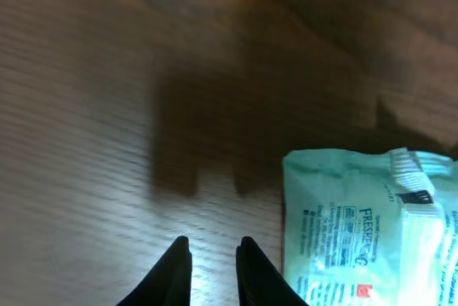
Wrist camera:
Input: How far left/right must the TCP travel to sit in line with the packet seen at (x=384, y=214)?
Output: Approximately 5.7 cm to the right.
